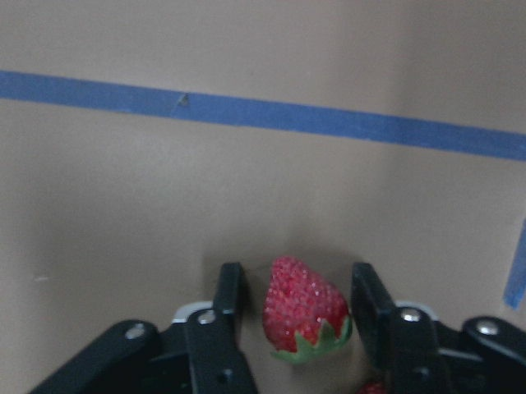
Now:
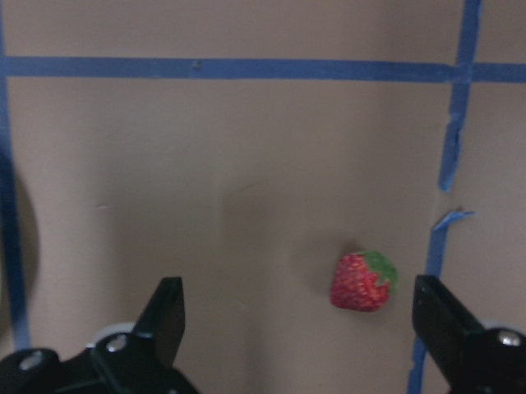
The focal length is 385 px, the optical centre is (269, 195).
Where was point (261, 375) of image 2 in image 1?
out of view
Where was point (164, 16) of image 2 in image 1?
[145, 30]
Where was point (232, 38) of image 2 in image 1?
[237, 69]
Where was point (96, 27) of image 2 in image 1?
[50, 35]
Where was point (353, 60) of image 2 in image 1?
[405, 116]
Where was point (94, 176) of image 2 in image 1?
[28, 235]
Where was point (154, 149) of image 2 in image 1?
[113, 209]
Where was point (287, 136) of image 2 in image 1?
[299, 211]
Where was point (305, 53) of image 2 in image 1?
[337, 100]
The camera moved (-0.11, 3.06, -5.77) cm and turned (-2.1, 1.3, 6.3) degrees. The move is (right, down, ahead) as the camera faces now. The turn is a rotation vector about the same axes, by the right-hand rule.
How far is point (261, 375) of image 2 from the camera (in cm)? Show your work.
Same point in image 1: out of view, so can't triangulate
Depth by eye ≈ 23.4 cm
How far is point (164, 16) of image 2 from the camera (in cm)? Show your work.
Same point in image 1: (145, 30)
Lens distortion: small
With the camera's turn undone = (145, 30) rotated by (2.1, -1.3, -6.3) degrees = (115, 27)
Disparity in x = 115 - 164 = -49 px
Pixels from centre = 115 - 269 = -154 px
Depth = (focal length × move right - pixels from centre × move ahead) / disparity = (385 × (-0.11) - (-154) × (-5.77)) / (-49) = (-42.35 - 888.58) / (-49) = -930.93 / (-49) = 19.0 cm
